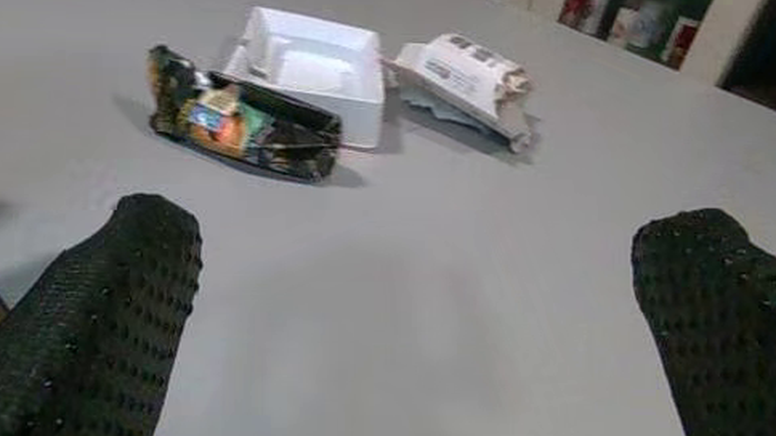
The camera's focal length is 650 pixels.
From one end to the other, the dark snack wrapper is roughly 11.2 centimeters.
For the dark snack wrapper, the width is 4.5 centimeters.
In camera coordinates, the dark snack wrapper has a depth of 35.6 centimeters.
